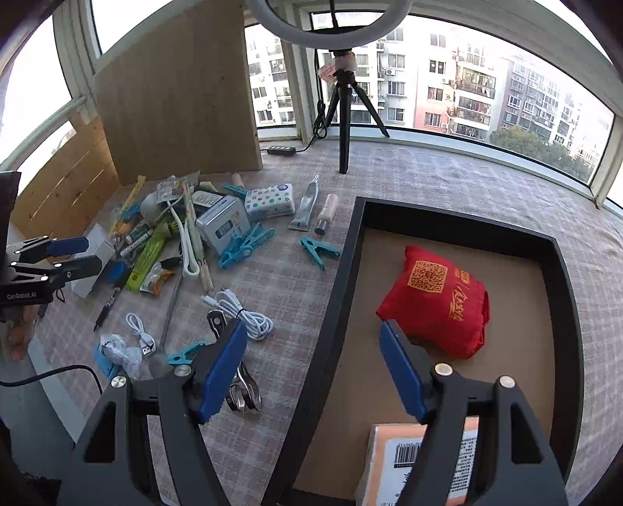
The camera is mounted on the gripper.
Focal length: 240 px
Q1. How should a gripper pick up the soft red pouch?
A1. Gently, gripping around its middle

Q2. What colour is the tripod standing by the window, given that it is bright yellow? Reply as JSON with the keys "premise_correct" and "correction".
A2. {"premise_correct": false, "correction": "The tripod by the window is black, not bright yellow."}

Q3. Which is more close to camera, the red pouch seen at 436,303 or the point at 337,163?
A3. The red pouch seen at 436,303

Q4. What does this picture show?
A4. Robot grippers with blue fingertips reach over a table by a window, with a pile of small household items on the left and a black-rimmed tray holding a red pouch and an orange and white box on the right.

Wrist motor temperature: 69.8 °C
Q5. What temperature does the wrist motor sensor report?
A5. 69.8 °C

